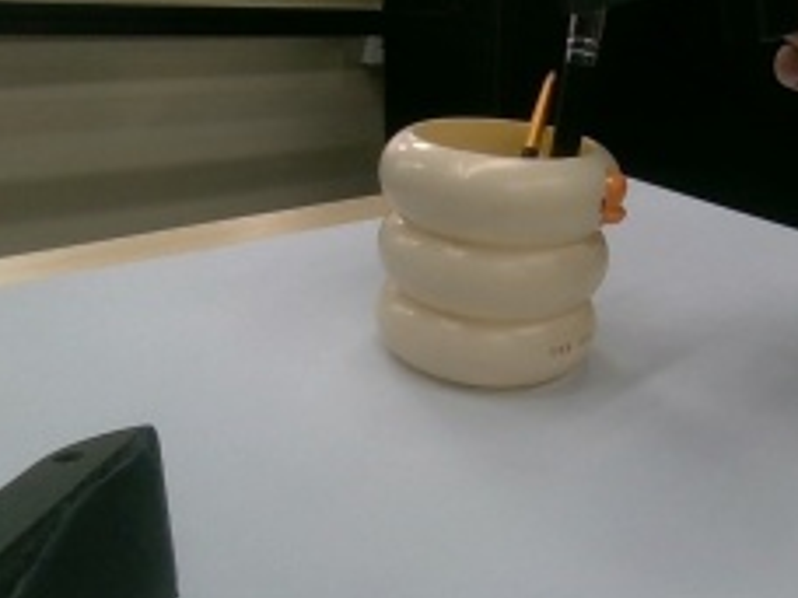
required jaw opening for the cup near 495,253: 3.7in
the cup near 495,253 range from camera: 11.9in
